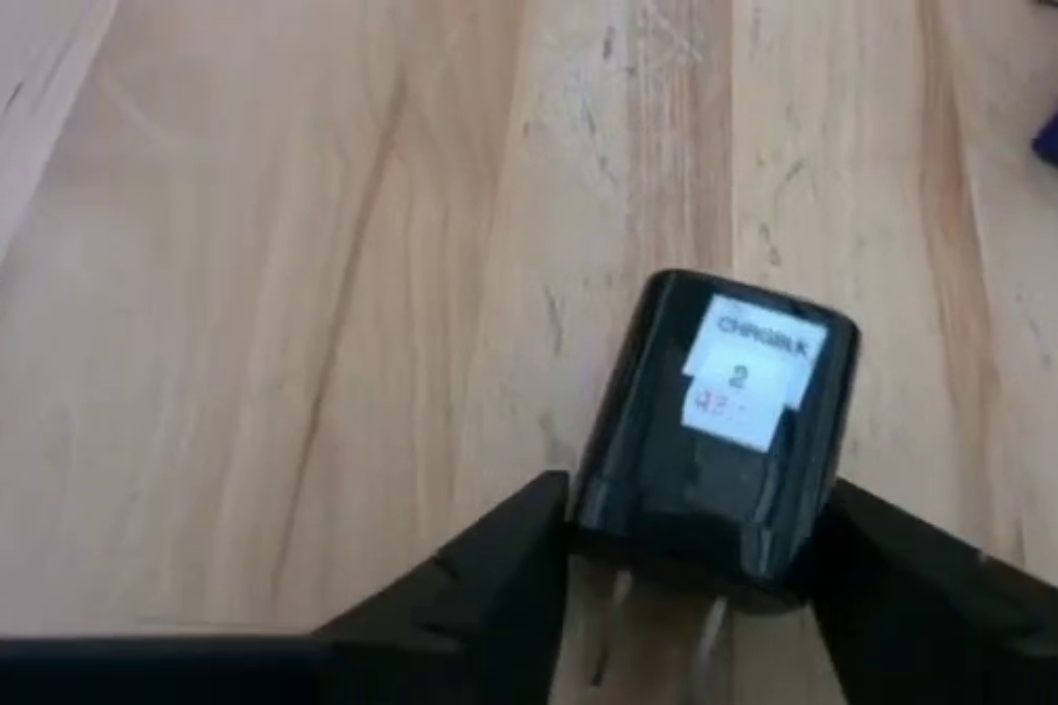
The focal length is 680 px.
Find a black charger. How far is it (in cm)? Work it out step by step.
Position in the image: (708, 468)
Opposite edges: (679, 587), (754, 288)
Size in pixels = √((754 − 679)² + (587 − 288)²) = 308 px
Actual size ≈ 4.0 cm
Distance = focal length × actual size / size in pixels = 680 × 4.0 / 308 = 8.8 cm
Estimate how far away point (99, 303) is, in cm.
10.8
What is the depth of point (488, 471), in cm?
9.9
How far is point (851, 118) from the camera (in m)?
0.122
